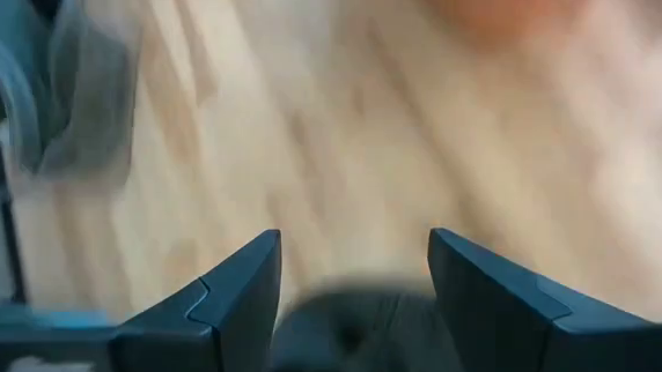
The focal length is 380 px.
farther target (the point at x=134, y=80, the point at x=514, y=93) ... point at x=134, y=80
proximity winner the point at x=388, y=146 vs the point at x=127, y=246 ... point at x=388, y=146
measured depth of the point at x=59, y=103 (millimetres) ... 347
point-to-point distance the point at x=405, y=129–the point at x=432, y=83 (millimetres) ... 51
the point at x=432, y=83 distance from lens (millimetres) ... 360
